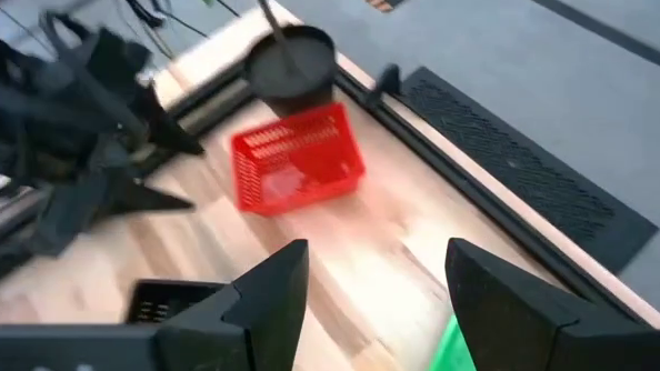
Prompt: Can you tell how far point x=399, y=106 is from the camera, in mm?
Response: 522 millimetres

Prompt: Looking at this photo, what's the depth of point x=616, y=260, in mm?
Response: 1083 millimetres

Prompt: At what distance from the camera does point x=291, y=181 appear, in mm?
Response: 497 millimetres

Prompt: Could you check if point x=506, y=164 is closer to the camera than 530 millimetres?
Response: Nope

Prompt: From the camera's point of view, is point x=61, y=271 more than 1000 millimetres away?
Response: Nope

Prompt: So which is further, point x=18, y=106 or point x=558, y=107?
Response: Point x=558, y=107

